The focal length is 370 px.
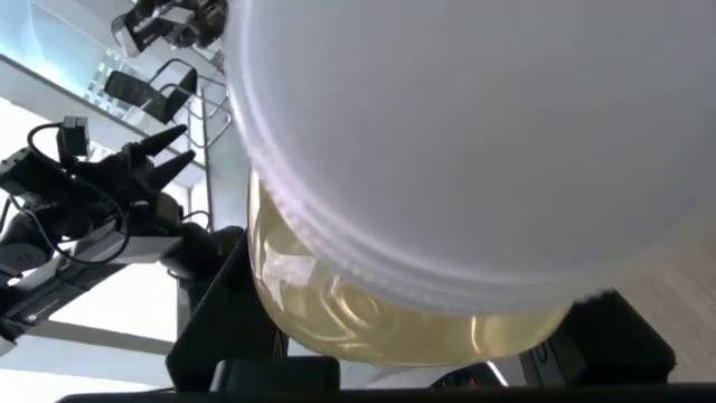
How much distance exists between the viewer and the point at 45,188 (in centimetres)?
43.4

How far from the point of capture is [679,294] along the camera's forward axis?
34.1cm

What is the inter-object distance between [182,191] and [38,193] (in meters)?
2.47

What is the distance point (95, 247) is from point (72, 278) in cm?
6.7

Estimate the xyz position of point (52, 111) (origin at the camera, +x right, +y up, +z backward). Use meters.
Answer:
(-1.925, 0.559, -2.277)

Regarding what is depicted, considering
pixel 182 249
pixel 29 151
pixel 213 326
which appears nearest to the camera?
pixel 213 326

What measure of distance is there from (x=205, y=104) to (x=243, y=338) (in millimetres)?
3835

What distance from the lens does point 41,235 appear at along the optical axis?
457 mm

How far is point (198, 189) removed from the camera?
2773 millimetres

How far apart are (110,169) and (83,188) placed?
0.04m

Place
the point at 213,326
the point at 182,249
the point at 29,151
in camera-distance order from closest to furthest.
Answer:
the point at 213,326 < the point at 29,151 < the point at 182,249

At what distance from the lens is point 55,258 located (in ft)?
1.61

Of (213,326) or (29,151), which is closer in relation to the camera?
(213,326)

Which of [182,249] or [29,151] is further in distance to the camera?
[182,249]

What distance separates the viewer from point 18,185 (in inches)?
16.48

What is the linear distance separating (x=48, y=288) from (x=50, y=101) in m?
2.41

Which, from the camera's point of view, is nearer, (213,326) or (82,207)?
(213,326)

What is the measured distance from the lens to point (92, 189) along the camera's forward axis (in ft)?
1.51

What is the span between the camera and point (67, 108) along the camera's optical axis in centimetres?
233.3

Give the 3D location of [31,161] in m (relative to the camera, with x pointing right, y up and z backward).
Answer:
(-0.378, 0.044, -0.419)

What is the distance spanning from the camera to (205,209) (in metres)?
2.62

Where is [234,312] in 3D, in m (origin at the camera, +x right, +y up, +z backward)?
(-0.027, -0.024, -0.079)

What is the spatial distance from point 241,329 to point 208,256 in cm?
57.5
